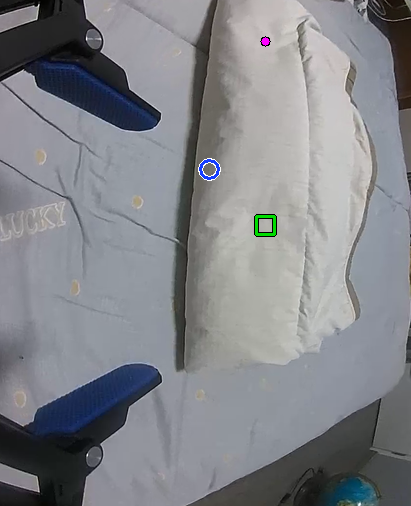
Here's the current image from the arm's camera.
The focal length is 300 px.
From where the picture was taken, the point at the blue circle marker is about 0.305 metres away.
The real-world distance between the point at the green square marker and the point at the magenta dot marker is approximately 0.246 metres.
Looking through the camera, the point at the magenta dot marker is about 0.313 metres away.
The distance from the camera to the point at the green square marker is 0.300 metres.
